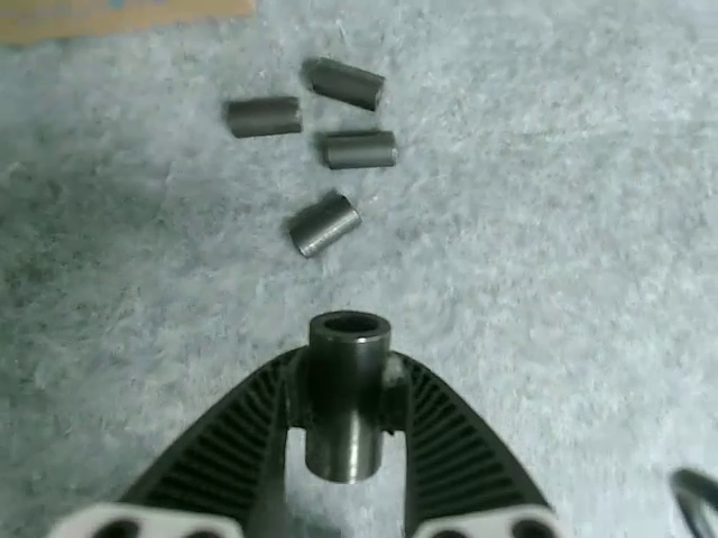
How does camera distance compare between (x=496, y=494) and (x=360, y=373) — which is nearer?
(x=496, y=494)

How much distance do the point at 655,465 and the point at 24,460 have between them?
1.077 feet

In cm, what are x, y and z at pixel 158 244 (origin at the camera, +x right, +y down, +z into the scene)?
(-11.0, -1.3, 26.1)

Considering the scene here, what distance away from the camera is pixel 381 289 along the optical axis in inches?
10.36

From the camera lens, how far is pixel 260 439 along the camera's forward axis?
0.310 feet

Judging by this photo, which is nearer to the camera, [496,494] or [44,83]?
[496,494]

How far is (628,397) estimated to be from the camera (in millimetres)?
266

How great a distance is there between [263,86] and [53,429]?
0.679ft

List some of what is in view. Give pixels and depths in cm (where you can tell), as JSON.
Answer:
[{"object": "box", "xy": [113, 12]}, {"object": "dark sleeve", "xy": [349, 392], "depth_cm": 11.2}]

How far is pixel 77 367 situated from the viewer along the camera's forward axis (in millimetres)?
260

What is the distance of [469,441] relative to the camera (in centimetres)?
9.4

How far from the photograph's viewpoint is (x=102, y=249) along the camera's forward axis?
261 mm

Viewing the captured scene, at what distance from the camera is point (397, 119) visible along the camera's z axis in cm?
26.4

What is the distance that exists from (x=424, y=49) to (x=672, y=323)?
0.633ft

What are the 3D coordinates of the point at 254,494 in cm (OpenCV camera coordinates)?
(-1.9, 3.7, 8.2)

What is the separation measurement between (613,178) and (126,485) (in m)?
0.298

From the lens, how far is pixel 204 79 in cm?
26.3
